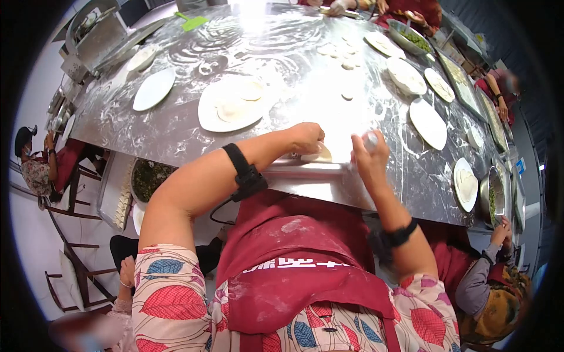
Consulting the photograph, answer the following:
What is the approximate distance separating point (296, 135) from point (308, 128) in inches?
1.52

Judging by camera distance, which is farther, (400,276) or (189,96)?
(189,96)

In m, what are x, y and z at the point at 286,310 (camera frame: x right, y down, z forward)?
(0.002, 0.154, 0.174)

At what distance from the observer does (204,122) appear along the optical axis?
406mm

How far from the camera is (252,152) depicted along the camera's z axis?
25.9 centimetres

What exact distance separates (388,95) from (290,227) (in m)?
0.511

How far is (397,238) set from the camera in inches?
11.39

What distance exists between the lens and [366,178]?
0.313 metres

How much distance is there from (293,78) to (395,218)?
1.476 ft

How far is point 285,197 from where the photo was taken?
1.452 ft

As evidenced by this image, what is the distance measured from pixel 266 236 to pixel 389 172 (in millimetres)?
345

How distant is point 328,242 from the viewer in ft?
1.131

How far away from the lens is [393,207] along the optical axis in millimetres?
292

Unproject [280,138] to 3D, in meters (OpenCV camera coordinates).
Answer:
(-0.007, -0.069, 0.283)

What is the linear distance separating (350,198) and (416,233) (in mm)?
177

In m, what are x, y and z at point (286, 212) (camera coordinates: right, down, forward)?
(0.003, 0.078, 0.449)

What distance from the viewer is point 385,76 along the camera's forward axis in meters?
0.493

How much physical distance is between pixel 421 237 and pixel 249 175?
0.350 metres

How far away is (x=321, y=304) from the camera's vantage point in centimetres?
19.5
